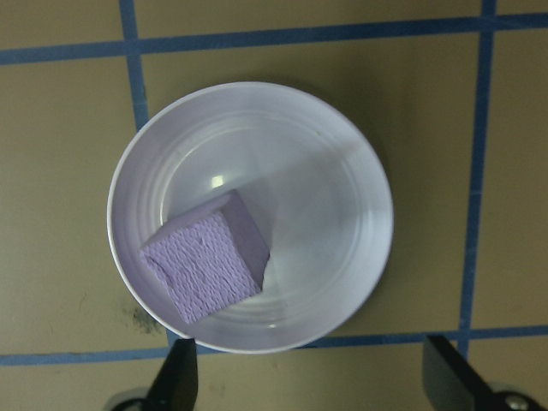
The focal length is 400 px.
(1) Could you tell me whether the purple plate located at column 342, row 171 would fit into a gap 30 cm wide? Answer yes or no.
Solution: yes
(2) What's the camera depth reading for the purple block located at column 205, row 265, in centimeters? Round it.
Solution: about 23 cm
